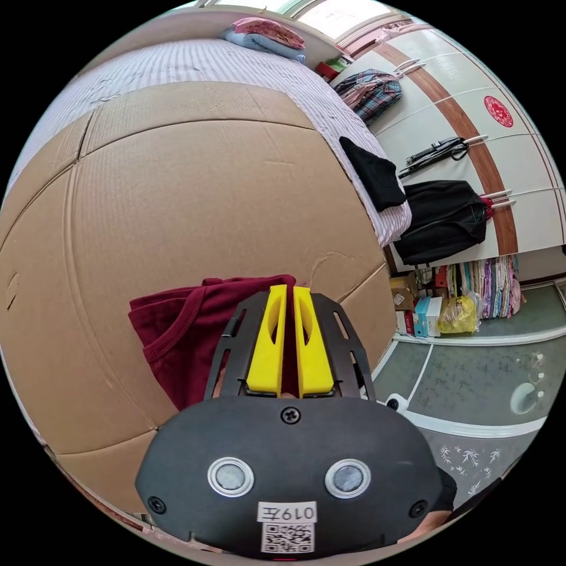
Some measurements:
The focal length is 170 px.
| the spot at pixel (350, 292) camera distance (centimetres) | 56.9 |
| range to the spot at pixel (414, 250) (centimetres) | 201.0 |
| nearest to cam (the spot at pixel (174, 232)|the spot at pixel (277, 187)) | spot at pixel (174, 232) |
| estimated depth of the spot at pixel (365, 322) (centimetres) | 60.7 |
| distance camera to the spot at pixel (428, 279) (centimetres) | 241.9 |
